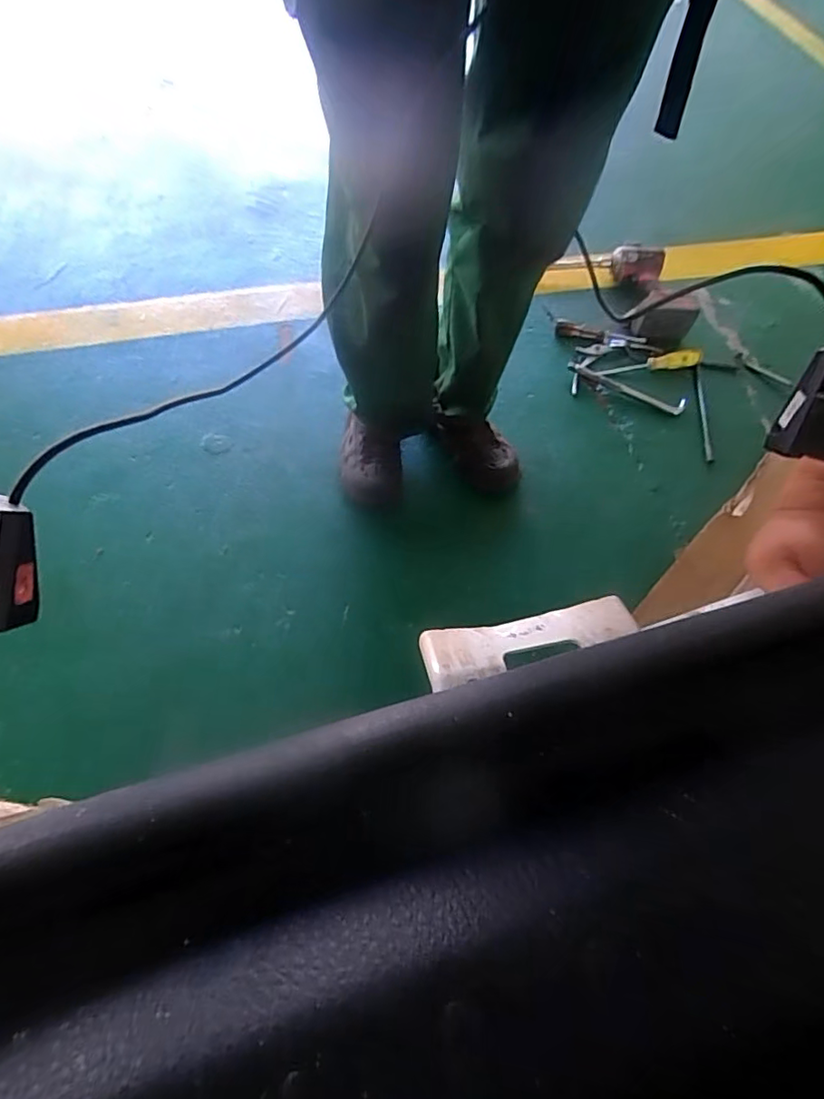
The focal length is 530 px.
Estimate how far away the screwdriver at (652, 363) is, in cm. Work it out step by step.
Edges: (599, 371), (700, 362)
Physical span parallel to the image plane ≈ 21.3 cm
Span in the image = √((700 - 599)² + (371 - 362)²) = 101 px
Depth = focal length × physical span / span in the image = 530 × 21.3 / 101 = 111.8 cm
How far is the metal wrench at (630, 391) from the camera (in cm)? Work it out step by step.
Edges: (570, 373), (686, 399)
Physical span parallel to the image plane ≈ 24.4 cm
Span in the image = √((686 - 570)² + (399 - 373)²) = 119 px
Depth = focal length × physical span / span in the image = 530 × 24.4 / 119 = 108.7 cm
